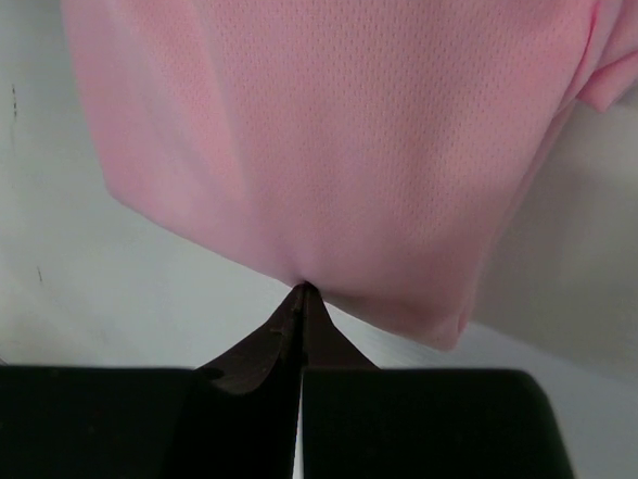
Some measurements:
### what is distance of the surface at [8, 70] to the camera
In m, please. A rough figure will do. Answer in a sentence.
Measured from the camera, the surface at [8, 70] is 0.25 metres away.

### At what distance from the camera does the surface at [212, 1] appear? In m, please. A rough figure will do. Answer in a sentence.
The surface at [212, 1] is at a depth of 0.09 metres.

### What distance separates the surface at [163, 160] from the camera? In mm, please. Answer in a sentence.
Seen from the camera, the surface at [163, 160] lies at a depth of 153 millimetres.

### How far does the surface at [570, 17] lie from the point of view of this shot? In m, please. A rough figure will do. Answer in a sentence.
The surface at [570, 17] is at a depth of 0.08 metres.

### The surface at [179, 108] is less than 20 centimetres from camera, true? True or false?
True.

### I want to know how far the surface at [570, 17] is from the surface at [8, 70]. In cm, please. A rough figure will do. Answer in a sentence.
The Euclidean distance from the surface at [570, 17] to the surface at [8, 70] measures 29 centimetres.

